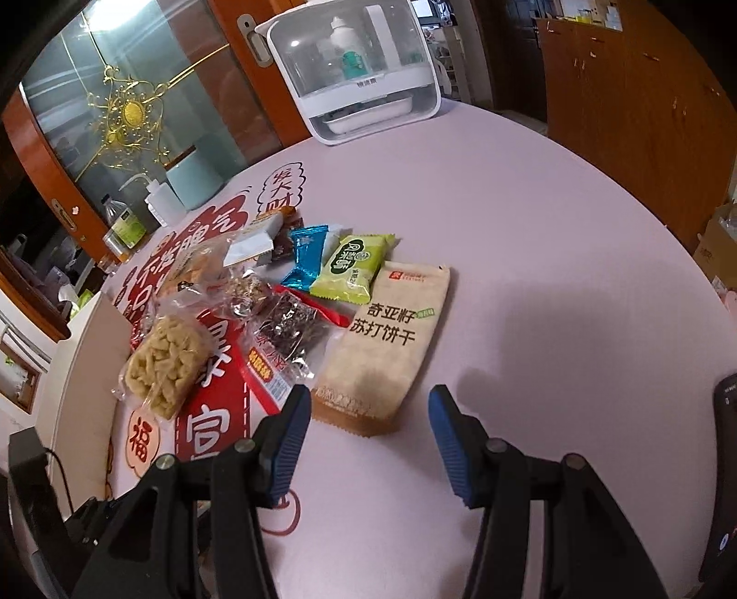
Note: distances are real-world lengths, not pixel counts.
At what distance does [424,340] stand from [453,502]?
0.083 meters

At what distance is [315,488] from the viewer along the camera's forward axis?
12.8 cm

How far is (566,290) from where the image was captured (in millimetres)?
145

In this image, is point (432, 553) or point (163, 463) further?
point (432, 553)

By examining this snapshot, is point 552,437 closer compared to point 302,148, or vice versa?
point 552,437

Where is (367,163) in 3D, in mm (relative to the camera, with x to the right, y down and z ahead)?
(-2, -192, 318)

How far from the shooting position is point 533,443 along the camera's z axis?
0.108 meters

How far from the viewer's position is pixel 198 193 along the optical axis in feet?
1.469

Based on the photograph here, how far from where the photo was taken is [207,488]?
0.063 metres

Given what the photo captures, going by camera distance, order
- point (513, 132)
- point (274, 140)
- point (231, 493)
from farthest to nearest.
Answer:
1. point (274, 140)
2. point (513, 132)
3. point (231, 493)

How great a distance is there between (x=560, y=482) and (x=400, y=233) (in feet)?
0.656

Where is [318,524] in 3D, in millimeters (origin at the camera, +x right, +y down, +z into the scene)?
(-26, 107, 115)

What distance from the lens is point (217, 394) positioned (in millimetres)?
182

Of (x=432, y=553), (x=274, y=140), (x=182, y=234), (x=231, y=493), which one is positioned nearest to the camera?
(x=231, y=493)

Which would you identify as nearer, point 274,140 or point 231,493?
point 231,493

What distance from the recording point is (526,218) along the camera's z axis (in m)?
0.188

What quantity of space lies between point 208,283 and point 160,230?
1.632 ft

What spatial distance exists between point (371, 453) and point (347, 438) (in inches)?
0.62

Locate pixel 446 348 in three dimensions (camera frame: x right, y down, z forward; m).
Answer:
(0.043, 0.017, 0.152)

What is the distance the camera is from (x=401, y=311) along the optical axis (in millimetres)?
159

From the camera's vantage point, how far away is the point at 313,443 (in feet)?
0.469

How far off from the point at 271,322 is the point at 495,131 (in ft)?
1.190

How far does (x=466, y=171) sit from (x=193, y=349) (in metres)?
0.298
